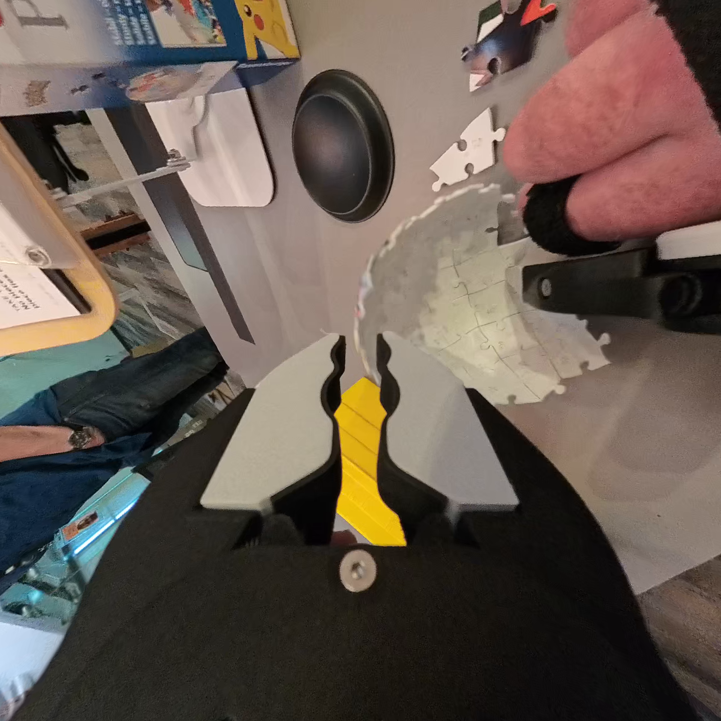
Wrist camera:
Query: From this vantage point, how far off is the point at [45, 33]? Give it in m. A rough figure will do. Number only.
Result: 0.12
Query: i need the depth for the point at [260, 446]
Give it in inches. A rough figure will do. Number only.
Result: 3
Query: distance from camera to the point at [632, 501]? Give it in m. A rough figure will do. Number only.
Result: 0.25
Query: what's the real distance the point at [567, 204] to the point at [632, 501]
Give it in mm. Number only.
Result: 273
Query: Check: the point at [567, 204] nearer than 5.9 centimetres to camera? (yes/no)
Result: No.
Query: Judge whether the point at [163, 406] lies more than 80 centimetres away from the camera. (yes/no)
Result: Yes.
